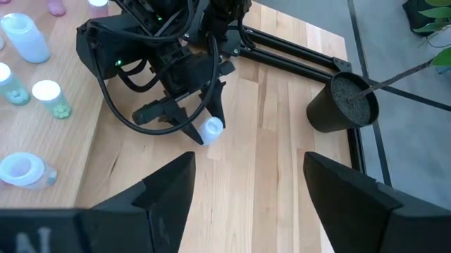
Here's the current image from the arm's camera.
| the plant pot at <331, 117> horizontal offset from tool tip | 19.9cm right |
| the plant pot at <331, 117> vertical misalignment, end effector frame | 8.7cm down |
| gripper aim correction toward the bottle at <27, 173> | 21.6cm left, 6.9cm down |
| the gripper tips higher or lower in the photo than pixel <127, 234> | higher |
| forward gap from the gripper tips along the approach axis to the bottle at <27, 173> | 9.9cm |
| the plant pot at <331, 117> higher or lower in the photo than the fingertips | higher |
